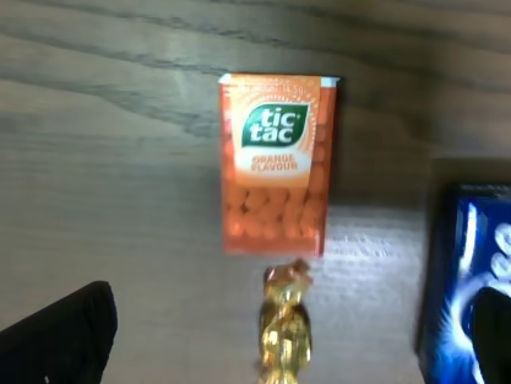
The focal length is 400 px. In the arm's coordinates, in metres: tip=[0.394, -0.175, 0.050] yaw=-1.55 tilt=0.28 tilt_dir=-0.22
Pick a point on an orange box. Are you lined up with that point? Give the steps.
Orange box: at (277, 107)
Spot straight below the gripper: (284, 237)
Error right in the picture ≈ -0.002 m
Error up in the picture ≈ 0.047 m
Picture right, in the arm's axes = (cos(yaw), sin(yaw)) = (cos(-1.55), sin(-1.55)) = (0.021, -1.000)
Picture up, in the arm's axes = (-sin(yaw), cos(yaw)) = (1.000, 0.021)
Move = error right × picture right + error up × picture up = -0.002 × (0.021, -1.000) + 0.047 × (1.000, 0.021) = (0.047, 0.003) m
New position = tip + move = (0.394, -0.175) + (0.047, 0.003) = (0.441, -0.172) m
Distance to move = √(0.047² + 0.003²) = 0.047 m
Lined up (within 0.02 m)? 0.047 ≥ 0.02, so no
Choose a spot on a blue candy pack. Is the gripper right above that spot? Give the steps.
Blue candy pack: at (504, 228)
Spot straight below the gripper: (284, 237)
Error right in the picture ≈ 0.072 m
Error up in the picture ≈ 0.008 m
Picture right, in the arm's axes = (cos(yaw), sin(yaw)) = (cos(-1.55), sin(-1.55)) = (0.021, -1.000)
Picture up, in the arm's axes = (-sin(yaw), cos(yaw)) = (1.000, 0.021)
Move = error right × picture right + error up × picture up = 0.072 × (0.021, -1.000) + 0.008 × (1.000, 0.021) = (0.010, -0.072) m
New position = tip + move = (0.394, -0.175) + (0.010, -0.072) = (0.404, -0.247) m
Distance to move = √(0.010² + (-0.072)²) = 0.073 m
Lined up (within 0.02 m)? 0.073 ≥ 0.02, so no
